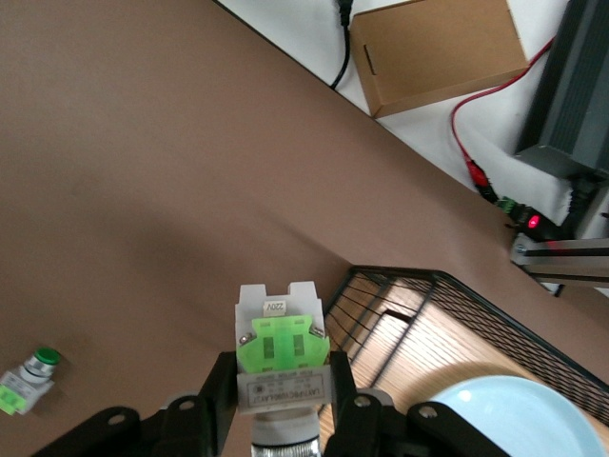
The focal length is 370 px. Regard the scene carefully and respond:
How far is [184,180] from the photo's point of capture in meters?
0.448

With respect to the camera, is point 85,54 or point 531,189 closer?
point 85,54

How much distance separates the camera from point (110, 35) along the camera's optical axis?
0.452 m

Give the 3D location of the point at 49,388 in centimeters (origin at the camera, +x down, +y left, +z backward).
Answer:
(17.9, 29.6, -41.8)

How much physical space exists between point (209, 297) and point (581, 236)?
451 mm

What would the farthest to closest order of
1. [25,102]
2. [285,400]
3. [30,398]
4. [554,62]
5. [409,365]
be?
[554,62], [25,102], [30,398], [409,365], [285,400]

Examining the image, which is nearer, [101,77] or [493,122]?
[101,77]

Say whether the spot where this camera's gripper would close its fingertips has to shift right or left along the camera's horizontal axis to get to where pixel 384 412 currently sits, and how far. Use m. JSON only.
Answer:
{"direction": "right", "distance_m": 0.035}

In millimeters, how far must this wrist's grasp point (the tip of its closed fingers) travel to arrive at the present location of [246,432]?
329

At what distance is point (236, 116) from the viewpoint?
1.504 ft

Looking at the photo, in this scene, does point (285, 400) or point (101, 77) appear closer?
point (285, 400)

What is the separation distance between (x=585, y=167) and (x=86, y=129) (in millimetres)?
605

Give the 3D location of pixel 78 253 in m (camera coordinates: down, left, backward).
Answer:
(0.025, 0.271, -0.432)

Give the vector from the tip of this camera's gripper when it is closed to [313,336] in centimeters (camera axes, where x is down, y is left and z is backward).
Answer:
(-2.1, -1.3, 2.0)

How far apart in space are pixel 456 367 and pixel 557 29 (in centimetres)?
49.7

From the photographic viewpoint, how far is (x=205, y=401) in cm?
11.8

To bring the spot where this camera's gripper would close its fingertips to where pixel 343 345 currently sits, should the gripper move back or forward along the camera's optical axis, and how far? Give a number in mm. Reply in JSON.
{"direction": "forward", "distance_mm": 147}

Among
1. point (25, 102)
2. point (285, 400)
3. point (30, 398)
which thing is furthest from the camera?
point (25, 102)

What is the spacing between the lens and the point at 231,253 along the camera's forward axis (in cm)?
44.8

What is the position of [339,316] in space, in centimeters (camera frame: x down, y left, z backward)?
(10.0, -3.8, -44.0)

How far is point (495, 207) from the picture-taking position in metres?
0.479

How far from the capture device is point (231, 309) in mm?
444

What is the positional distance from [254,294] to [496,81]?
0.472 m

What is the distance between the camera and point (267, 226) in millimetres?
454

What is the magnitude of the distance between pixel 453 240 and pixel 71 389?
0.493 m

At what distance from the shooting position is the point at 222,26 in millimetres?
464

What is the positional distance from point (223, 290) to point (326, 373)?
0.323 m
